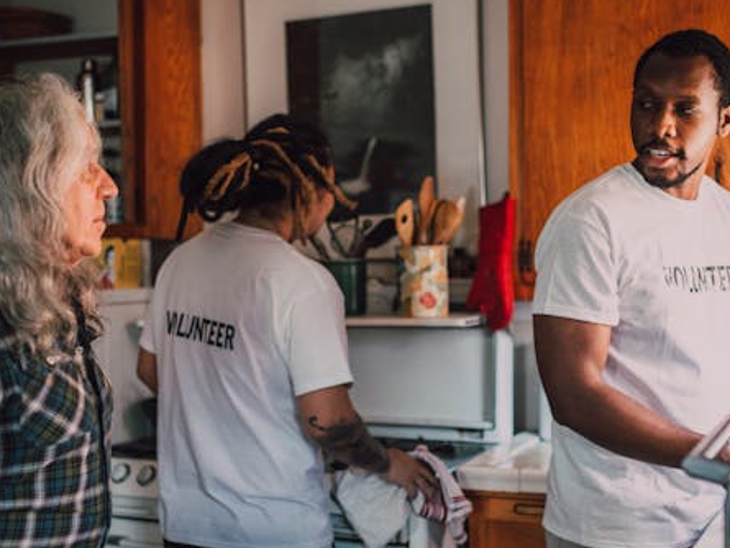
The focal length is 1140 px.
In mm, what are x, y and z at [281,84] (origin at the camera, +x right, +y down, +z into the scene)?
(-260, -588, 3559)

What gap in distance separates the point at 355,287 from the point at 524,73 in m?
0.73

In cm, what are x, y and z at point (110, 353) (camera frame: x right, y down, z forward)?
(-70, 22, 311)

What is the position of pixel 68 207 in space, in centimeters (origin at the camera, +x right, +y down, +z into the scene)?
(-38, -8, 145)

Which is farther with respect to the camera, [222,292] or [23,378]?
[222,292]

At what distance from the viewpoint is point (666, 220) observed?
6.31 ft

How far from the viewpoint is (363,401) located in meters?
3.13

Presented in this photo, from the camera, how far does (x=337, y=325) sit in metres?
2.21

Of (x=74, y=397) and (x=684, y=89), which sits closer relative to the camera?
(x=74, y=397)

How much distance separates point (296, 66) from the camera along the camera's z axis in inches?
139

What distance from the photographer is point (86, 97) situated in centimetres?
349

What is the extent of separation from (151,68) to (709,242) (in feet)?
6.46

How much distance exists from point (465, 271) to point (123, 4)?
1.25 meters

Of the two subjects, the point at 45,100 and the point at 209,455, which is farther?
the point at 209,455

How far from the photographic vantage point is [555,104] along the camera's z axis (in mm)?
2860

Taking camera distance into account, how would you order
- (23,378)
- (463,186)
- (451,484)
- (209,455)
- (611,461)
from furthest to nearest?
1. (463,186)
2. (451,484)
3. (209,455)
4. (611,461)
5. (23,378)

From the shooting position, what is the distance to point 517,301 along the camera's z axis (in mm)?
3074

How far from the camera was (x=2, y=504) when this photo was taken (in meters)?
1.36

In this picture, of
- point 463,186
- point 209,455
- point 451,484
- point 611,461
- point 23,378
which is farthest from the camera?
point 463,186

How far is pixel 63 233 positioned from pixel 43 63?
8.17ft

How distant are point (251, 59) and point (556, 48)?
3.66ft

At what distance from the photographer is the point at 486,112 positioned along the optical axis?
10.8ft

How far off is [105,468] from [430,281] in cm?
159
